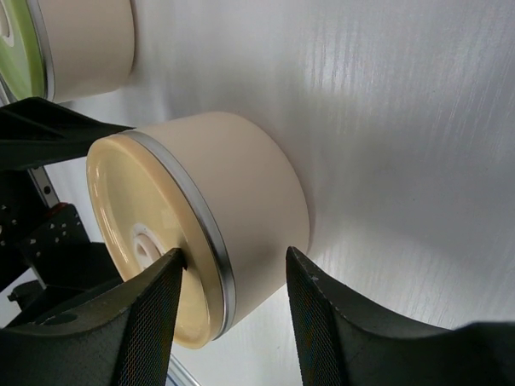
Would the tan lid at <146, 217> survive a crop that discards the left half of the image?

no

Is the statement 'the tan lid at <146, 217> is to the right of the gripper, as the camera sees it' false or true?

false

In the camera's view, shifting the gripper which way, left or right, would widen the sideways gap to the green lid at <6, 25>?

right

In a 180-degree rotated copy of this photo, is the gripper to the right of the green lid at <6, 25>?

no

